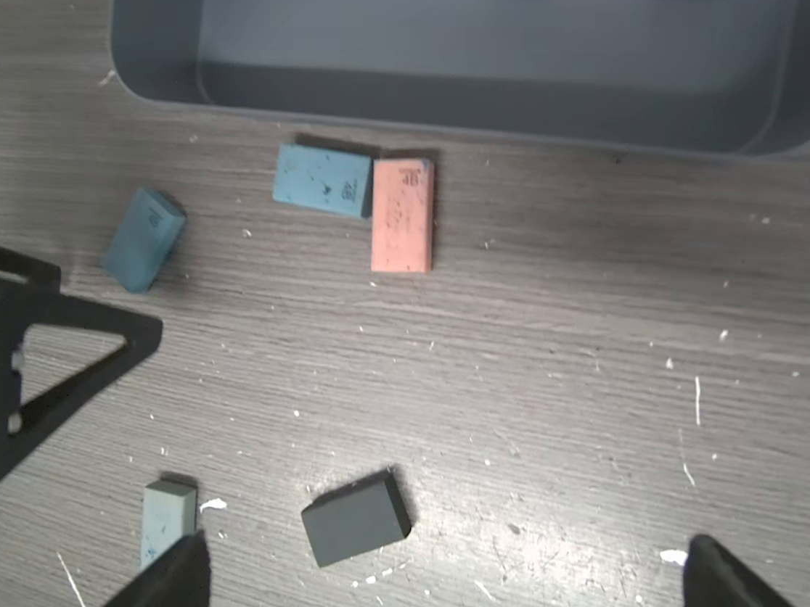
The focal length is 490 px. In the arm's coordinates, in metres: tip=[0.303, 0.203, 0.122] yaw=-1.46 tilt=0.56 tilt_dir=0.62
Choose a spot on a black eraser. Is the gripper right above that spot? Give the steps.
Black eraser: pixel (355, 523)
Going straight down, the gripper lands at: (538, 419)
Error right in the image ~ -0.076 m
Error up in the image ~ -0.045 m
Image right, in the arm's axes = (cos(yaw), sin(yaw)) = (cos(-1.46), sin(-1.46)) = (0.111, -0.994)
Image up, in the arm's axes = (-sin(yaw), cos(yaw)) = (0.994, 0.111)
Move = error right * image right + error up * image up = -0.076 * (0.111, -0.994) + (-0.045) * (0.994, 0.111) = (-0.053, 0.071) m
New position = tip + move = (0.303, 0.203) + (-0.053, 0.071) = (0.250, 0.274) m
Length of the move = sqrt((-0.053)**2 + 0.071**2) = 0.089 m
Lined up (within 0.02 m)? 0.089 >= 0.02, so no
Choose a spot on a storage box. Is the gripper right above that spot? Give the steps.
Storage box: pixel (461, 98)
Going straight down, the gripper lands at: (538, 419)
Error right in the image ~ -0.031 m
Error up in the image ~ 0.123 m
Image right, in the arm's axes = (cos(yaw), sin(yaw)) = (cos(-1.46), sin(-1.46)) = (0.111, -0.994)
Image up, in the arm's axes = (-sin(yaw), cos(yaw)) = (0.994, 0.111)
Move = error right * image right + error up * image up = -0.031 * (0.111, -0.994) + 0.123 * (0.994, 0.111) = (0.119, 0.044) m
New position = tip + move = (0.303, 0.203) + (0.119, 0.044) = (0.422, 0.247) m
Length of the move = sqrt(0.119**2 + 0.044**2) = 0.127 m
Lined up (within 0.02 m)? 0.127 >= 0.02, so no
